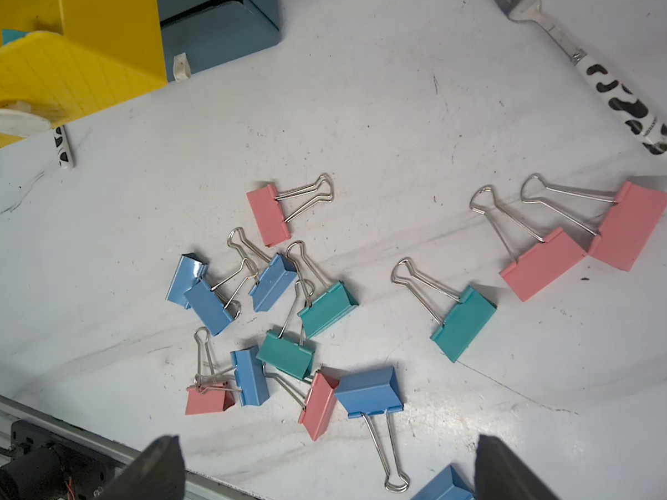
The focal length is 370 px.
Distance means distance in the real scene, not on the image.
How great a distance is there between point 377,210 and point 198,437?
0.969 feet

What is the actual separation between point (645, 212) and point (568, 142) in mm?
64

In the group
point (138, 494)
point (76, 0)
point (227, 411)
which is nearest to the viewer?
point (138, 494)

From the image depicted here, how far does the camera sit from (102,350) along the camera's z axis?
45.3cm

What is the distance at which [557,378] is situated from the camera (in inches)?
10.64

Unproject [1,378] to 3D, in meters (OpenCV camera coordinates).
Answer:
(-0.485, 0.175, 0.536)

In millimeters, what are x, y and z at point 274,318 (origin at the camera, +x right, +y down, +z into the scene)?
(-57, 61, 359)

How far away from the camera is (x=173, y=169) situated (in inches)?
15.82

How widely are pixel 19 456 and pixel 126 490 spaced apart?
60.6 cm

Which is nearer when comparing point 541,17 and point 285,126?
point 541,17

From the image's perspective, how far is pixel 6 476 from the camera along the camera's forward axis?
0.423 m

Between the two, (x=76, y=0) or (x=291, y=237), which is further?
(x=291, y=237)

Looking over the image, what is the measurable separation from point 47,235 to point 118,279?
0.464 feet

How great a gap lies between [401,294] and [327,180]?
11.4cm

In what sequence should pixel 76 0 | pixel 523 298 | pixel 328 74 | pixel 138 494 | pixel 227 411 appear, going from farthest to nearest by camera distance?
1. pixel 227 411
2. pixel 328 74
3. pixel 523 298
4. pixel 76 0
5. pixel 138 494

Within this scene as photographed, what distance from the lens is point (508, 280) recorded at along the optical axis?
27.0cm

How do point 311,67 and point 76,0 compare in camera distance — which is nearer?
point 76,0

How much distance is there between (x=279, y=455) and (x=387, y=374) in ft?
0.466

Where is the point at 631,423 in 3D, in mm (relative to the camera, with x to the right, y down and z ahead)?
(200, 109, 255)

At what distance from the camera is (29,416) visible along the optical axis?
50.6cm

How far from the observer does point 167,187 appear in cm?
40.6

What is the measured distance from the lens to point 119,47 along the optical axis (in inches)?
7.08

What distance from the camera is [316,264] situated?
1.115ft
